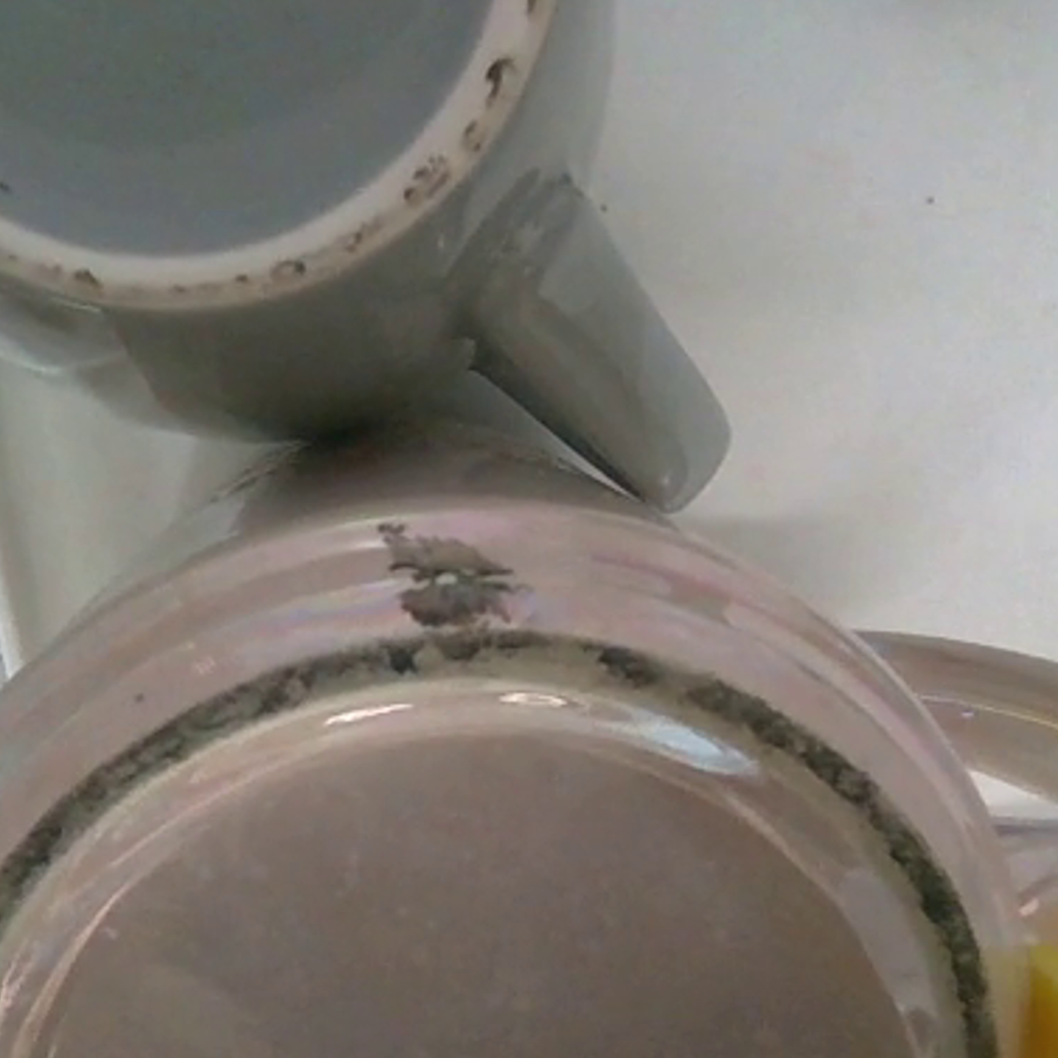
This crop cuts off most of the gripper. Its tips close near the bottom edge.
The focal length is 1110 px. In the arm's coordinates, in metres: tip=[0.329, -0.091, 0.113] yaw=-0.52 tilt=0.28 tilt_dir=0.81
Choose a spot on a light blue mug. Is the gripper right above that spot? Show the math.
Light blue mug: pixel (245, 172)
Going straight down, the gripper lands at: (453, 1008)
Offset right in the image: about -0.014 m
Offset up in the image: about 0.065 m
Image right, in the arm's axes = (cos(yaw), sin(yaw)) = (cos(-0.52), sin(-0.52)) = (0.868, -0.497)
Image up, in the arm's axes = (-sin(yaw), cos(yaw)) = (0.497, 0.868)
Move = offset right * image right + offset up * image up = -0.014 * (0.868, -0.497) + 0.065 * (0.497, 0.868) = (0.020, 0.063) m
New position = tip + move = (0.329, -0.091) + (0.020, 0.063) = (0.349, -0.028) m
Distance to move = sqrt(0.020^2 + 0.063^2) = 0.066 m
Lined up (within 0.02 m)? 0.066 >= 0.02, so no
